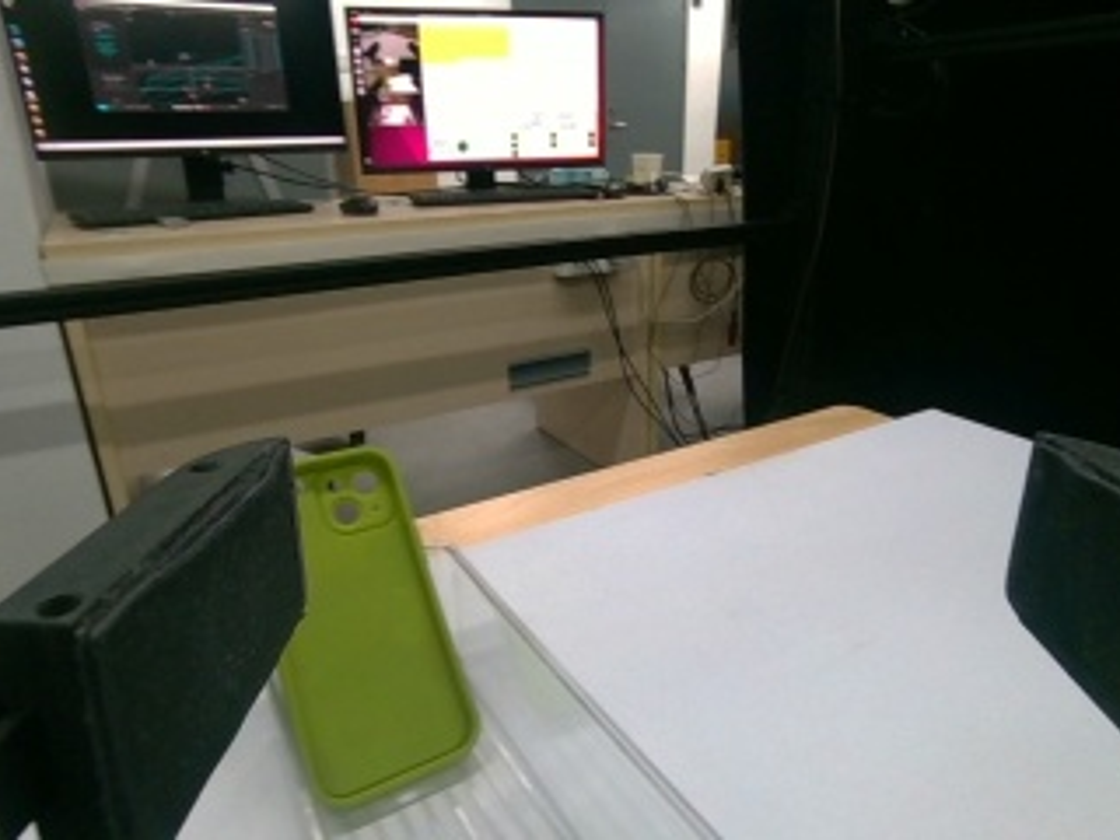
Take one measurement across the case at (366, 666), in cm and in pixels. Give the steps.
Actual size ~ 15.4 cm
Endpoints: (299, 456), (405, 786)
Apparent size = sqrt((405 - 299)**2 + (786 - 456)**2) = 347 px
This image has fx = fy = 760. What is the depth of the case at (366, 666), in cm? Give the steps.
Depth = focal length * actual size / apparent size = 760 * 15.4 / 347 = 33.7 cm
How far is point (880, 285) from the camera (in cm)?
161.4
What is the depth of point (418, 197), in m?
1.791
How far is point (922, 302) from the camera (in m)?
1.516
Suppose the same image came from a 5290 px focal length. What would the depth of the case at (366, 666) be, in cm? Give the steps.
Depth = focal length * actual size / apparent size = 5290 * 15.4 / 347 = 234.8 cm
